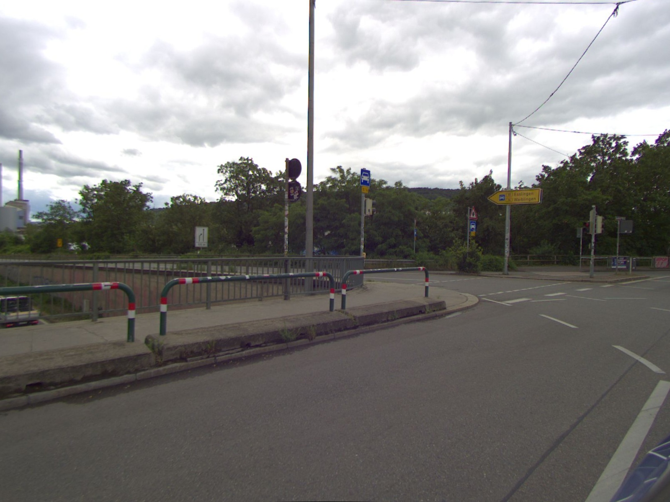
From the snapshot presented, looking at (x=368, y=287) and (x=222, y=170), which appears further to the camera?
(x=222, y=170)

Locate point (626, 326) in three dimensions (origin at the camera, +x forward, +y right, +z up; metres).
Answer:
(7.91, 5.46, -1.37)

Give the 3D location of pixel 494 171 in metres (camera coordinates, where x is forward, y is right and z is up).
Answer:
(36.52, 13.92, 6.73)

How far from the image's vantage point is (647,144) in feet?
146

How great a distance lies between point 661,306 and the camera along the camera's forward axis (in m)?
10.6

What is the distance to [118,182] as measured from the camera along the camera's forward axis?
201ft

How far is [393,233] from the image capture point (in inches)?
1377

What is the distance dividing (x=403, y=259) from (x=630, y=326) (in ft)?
79.0

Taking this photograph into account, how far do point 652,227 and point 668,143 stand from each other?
8801 millimetres

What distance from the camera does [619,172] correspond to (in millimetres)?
39450

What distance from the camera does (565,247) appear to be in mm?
36245

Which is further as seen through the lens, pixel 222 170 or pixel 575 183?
pixel 222 170

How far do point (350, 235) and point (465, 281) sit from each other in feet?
58.6

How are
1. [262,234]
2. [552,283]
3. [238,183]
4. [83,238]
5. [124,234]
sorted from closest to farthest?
[552,283] < [262,234] < [238,183] < [124,234] < [83,238]

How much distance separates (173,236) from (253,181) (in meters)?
14.3

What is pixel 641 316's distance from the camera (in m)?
9.07

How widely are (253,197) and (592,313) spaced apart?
41.0 m

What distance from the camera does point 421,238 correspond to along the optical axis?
113 feet

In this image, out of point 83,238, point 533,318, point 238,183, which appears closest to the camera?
point 533,318

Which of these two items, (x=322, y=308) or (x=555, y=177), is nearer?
(x=322, y=308)

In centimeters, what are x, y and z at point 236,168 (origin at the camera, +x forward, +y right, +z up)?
(4567, -1090, 877)

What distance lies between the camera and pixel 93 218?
7321 cm

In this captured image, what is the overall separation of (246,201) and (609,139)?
38.7 meters
